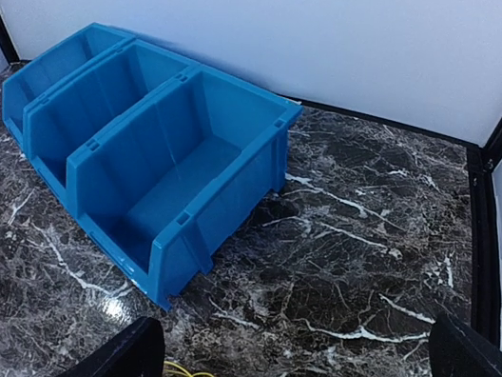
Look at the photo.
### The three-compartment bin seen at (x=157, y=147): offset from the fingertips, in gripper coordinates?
Left 17.0 cm, down 4.4 cm, forward 28.8 cm

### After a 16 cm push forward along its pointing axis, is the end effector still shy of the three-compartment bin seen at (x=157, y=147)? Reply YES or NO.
YES

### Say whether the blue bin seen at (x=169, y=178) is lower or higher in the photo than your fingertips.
Higher

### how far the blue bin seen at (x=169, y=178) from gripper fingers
35.8 cm

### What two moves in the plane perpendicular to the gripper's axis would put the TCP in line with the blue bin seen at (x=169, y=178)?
Left 16.7 cm, down 9.4 cm

